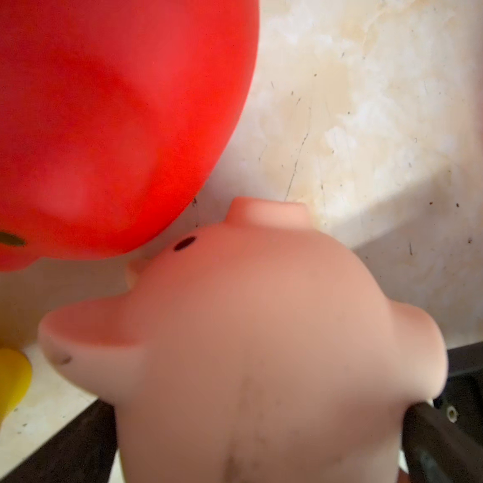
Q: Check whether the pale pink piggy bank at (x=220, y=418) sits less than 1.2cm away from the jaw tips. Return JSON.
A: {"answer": false}
